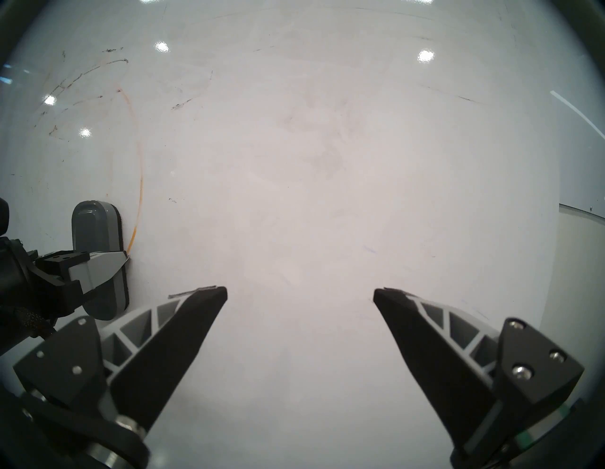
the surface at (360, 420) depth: 8.8 in
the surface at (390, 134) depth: 8.3 in
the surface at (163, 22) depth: 8.4 in
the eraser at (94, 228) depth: 7.9 in
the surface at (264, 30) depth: 8.3 in
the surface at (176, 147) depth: 8.7 in
